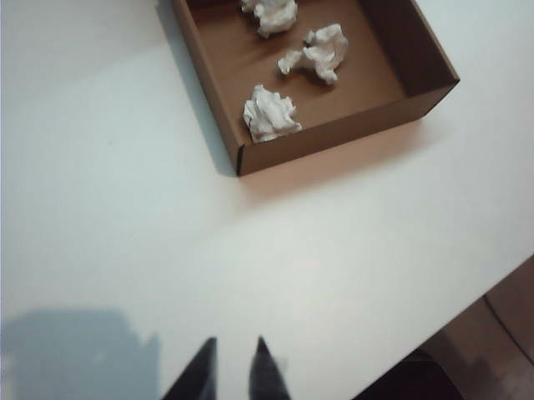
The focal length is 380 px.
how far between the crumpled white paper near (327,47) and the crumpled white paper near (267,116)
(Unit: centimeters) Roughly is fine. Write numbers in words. Ten centimetres
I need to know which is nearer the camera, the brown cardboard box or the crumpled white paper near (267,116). The crumpled white paper
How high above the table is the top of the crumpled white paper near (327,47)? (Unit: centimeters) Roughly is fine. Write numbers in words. Four centimetres
